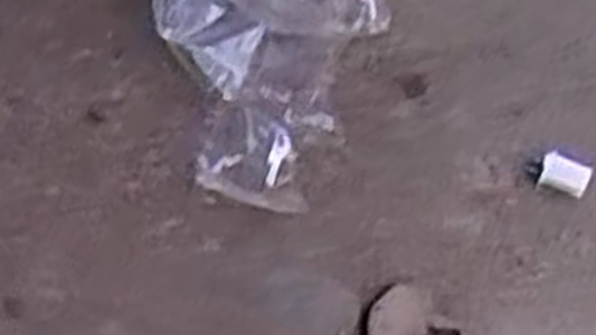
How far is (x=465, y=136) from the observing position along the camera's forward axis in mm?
526

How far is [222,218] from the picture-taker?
491 mm

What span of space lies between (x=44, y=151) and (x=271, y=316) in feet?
0.42

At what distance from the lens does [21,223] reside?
483 mm

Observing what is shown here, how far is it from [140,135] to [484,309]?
0.17m

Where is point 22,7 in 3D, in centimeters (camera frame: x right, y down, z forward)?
(-13.4, -7.8, 56.6)

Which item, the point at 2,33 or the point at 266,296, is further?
the point at 2,33

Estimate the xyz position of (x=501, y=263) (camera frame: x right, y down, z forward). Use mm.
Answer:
(83, 40, 492)

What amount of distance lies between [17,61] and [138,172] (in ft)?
0.30

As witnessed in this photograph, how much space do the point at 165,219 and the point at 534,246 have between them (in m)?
0.15

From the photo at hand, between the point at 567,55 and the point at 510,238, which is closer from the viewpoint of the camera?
the point at 510,238

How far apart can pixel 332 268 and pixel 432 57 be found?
0.12 metres

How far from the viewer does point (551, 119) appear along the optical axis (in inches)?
20.65

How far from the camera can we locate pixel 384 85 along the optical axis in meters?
0.53

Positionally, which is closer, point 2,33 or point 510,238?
point 510,238

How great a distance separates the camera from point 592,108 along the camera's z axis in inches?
20.94

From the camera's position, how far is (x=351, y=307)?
0.48 meters

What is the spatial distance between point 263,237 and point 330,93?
7.7 cm

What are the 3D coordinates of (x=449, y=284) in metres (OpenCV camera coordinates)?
(0.061, 0.048, 0.486)

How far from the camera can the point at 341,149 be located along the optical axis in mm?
522

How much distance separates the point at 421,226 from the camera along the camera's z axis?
0.50 metres
